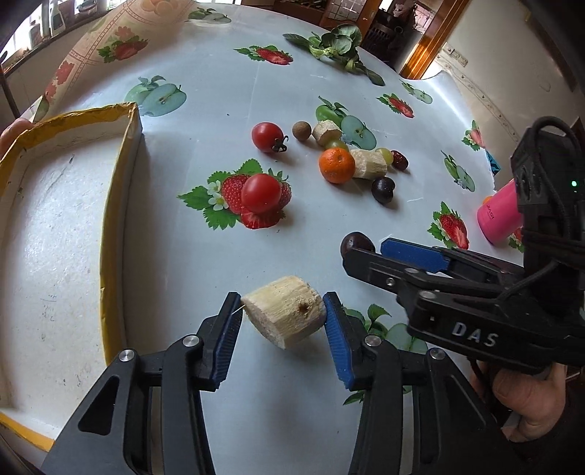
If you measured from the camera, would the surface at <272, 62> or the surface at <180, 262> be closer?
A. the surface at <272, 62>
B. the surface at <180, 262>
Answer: B.
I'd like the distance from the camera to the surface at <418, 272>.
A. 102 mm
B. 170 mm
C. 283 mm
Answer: A.
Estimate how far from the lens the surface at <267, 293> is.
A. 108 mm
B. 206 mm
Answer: A.
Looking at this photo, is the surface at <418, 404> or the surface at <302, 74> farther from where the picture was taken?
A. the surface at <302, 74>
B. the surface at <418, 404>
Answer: A.
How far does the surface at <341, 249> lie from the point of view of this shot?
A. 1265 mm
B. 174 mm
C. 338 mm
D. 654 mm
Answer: B.
